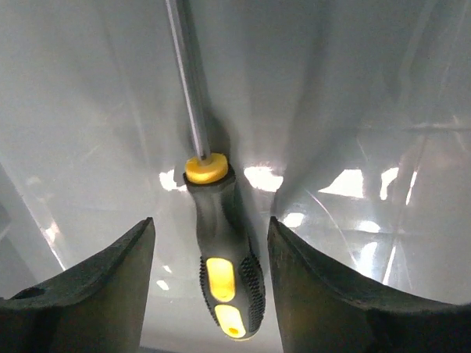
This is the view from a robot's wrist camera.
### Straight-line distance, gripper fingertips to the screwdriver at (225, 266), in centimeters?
The Euclidean distance from the gripper fingertips to the screwdriver at (225, 266) is 1.9 centimeters.

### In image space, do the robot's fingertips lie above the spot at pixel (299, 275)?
Yes.

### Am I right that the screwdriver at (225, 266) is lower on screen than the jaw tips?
Yes.

